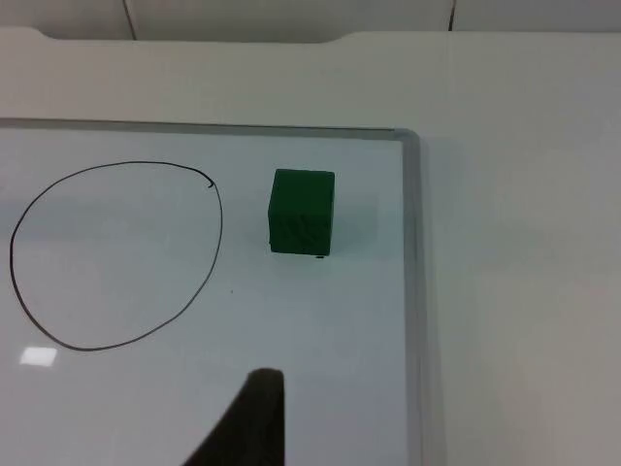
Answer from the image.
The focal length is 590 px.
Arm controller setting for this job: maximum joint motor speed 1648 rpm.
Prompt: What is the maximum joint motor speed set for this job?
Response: The maximum joint motor speed is set to 1648 rpm.

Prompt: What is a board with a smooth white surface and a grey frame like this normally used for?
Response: Writing and drawing with markers

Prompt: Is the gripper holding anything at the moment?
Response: No, nothing visible

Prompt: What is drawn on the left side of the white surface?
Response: A hand-drawn black loop

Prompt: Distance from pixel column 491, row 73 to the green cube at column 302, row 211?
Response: 33.1 centimeters

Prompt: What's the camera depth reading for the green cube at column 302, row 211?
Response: 45.1 centimeters

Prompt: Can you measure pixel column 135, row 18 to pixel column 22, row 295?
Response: 42.9 centimeters

